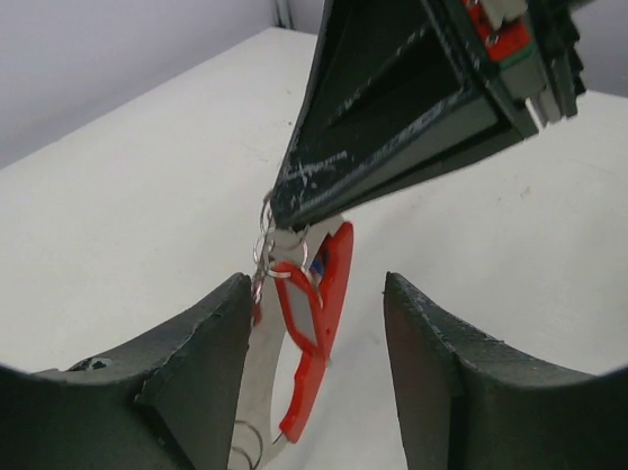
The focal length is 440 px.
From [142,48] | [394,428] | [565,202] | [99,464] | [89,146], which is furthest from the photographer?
[142,48]

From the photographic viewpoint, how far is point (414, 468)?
100 mm

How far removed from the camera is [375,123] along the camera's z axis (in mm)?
125

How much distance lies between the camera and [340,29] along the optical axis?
0.133 metres

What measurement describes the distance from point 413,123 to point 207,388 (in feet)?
0.264

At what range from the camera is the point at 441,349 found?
8.3 cm

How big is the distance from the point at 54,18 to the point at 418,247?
0.528 metres

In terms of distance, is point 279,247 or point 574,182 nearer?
point 279,247

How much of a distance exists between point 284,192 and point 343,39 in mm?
51

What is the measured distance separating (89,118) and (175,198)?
273 mm

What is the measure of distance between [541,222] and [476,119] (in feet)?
0.965

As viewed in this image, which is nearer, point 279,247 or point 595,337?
point 279,247

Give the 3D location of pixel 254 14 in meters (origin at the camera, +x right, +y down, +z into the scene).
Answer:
(-0.103, -0.385, 0.759)

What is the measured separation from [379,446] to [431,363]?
199 mm

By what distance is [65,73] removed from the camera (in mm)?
575

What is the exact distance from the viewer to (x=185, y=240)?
40.4cm

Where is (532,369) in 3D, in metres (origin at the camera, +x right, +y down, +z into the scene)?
(0.035, 0.021, 0.070)

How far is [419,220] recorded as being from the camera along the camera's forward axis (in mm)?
381

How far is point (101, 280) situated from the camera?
0.383m

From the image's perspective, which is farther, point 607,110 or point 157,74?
point 157,74

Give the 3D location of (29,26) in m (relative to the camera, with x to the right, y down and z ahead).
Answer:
(-0.343, -0.252, 0.527)

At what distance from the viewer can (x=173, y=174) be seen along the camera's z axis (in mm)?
482

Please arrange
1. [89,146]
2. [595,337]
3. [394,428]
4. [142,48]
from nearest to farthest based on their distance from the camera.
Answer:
[394,428], [595,337], [89,146], [142,48]
